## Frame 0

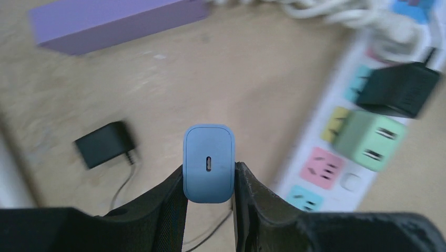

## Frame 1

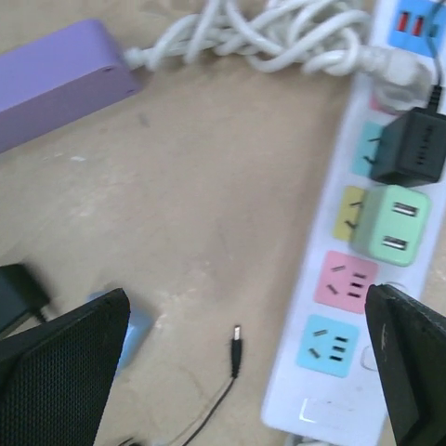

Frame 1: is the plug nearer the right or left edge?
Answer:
Right
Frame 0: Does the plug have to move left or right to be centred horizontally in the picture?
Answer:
Left
